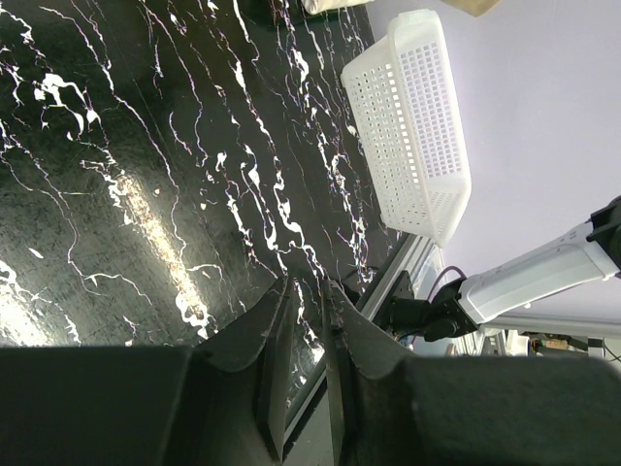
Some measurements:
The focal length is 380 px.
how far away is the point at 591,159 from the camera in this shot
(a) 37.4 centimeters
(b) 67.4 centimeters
b
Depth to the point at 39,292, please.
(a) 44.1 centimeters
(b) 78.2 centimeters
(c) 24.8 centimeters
c
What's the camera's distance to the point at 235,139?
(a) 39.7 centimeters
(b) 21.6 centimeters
a
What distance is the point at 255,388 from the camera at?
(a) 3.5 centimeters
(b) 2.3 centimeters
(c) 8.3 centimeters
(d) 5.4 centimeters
d
